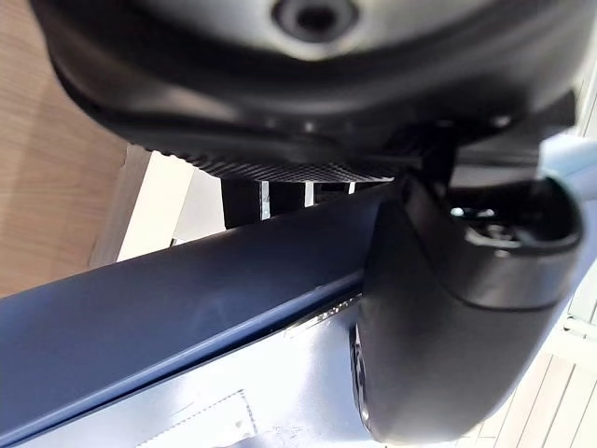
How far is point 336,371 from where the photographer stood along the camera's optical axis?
0.320 feet

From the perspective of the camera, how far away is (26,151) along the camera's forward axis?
458mm

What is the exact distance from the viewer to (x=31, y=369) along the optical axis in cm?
6.7

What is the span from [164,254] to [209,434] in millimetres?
59

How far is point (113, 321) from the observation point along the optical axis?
0.246ft

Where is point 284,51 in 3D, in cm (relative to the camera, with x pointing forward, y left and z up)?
(4.4, 0.4, 3.0)

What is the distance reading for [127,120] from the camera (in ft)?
0.171

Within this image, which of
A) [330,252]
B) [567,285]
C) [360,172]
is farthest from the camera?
[330,252]

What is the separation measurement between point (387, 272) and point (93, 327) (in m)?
0.078

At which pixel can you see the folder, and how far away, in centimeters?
[167, 308], 7.7 centimeters

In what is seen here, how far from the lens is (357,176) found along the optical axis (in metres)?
0.072

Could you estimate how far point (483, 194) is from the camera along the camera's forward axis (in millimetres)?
50

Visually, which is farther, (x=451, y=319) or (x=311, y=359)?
(x=311, y=359)

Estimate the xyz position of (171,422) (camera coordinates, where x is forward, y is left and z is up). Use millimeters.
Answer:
(80, 40, -53)

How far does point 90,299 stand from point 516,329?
0.335 ft

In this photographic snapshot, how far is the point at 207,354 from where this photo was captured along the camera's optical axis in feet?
0.241

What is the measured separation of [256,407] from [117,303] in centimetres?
5.4

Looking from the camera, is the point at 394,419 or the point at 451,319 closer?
the point at 451,319
